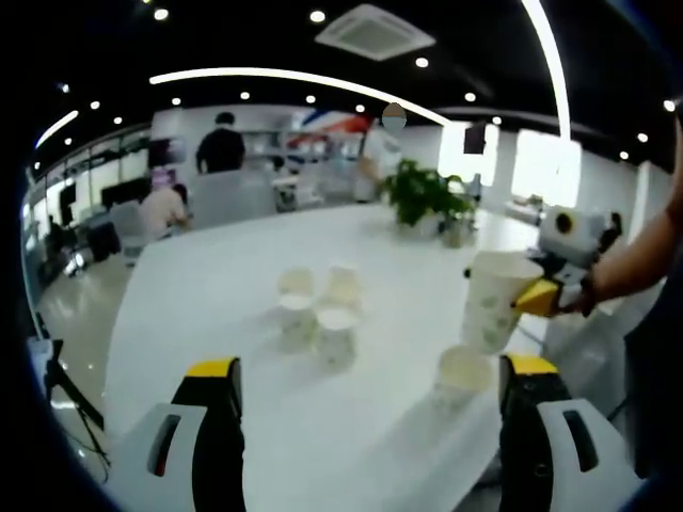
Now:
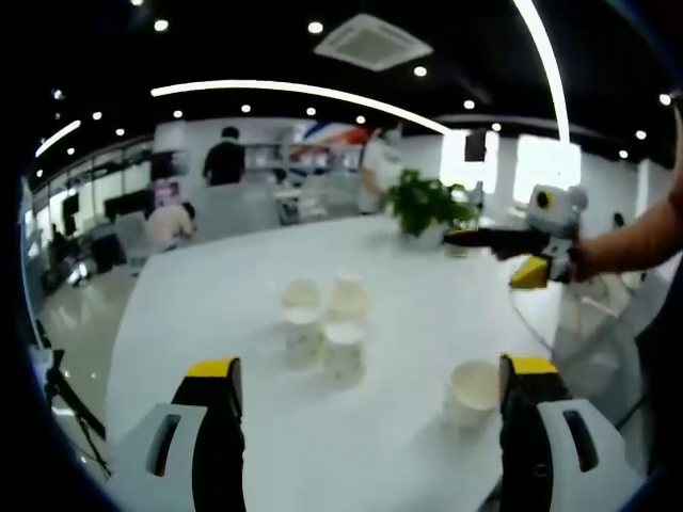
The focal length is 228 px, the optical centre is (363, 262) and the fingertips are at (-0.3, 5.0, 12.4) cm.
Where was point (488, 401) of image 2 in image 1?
[474, 383]
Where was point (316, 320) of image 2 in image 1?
[310, 306]
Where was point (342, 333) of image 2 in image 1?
[335, 319]
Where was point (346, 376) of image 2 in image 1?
[338, 360]
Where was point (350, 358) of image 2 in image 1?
[343, 343]
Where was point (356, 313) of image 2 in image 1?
[350, 299]
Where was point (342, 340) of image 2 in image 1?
[335, 327]
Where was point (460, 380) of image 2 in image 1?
[448, 363]
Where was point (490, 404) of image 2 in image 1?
[476, 386]
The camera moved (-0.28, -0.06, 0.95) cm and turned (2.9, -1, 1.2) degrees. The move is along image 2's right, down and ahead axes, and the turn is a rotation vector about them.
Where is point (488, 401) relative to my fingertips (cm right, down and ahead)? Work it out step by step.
In image 1: (474, 383)
Lens distortion: too large to triangulate
Estimated depth ≈ 18.1 cm
Right of the camera ≈ 13.1 cm
Down from the camera ≈ 14.7 cm
From the fingertips = (right, down, depth) − fingertips = (13.1, 14.7, 18.1) − (-0.3, 5.0, 12.4) = (13.4, 9.7, 5.7) cm
Would closing now pinch that exact spot? no
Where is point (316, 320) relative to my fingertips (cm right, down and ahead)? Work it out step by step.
In image 1: (310, 306)
Lens distortion: small
Corrected for the turn = (310, 306) rotated by (-2.9, 1, -1.2) degrees = (315, 319)
Parallax in x = 315 − 316 = -1 px, too small to triangulate
Estimated depth ≈ 31.3 cm
Right of the camera ≈ -6.8 cm
Down from the camera ≈ 8.3 cm
From the fingertips = (right, down, depth) − fingertips = (-6.8, 8.3, 31.3) − (-0.3, 5.0, 12.4) = (-6.5, 3.3, 18.9) cm
Would closing now pinch that exact spot? no
